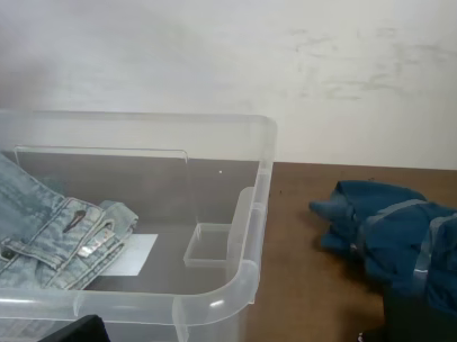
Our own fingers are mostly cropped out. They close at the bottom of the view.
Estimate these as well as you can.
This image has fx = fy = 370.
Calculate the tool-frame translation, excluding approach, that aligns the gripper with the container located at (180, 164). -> left by 114 mm and down by 60 mm
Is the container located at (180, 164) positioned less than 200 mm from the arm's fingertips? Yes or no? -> no
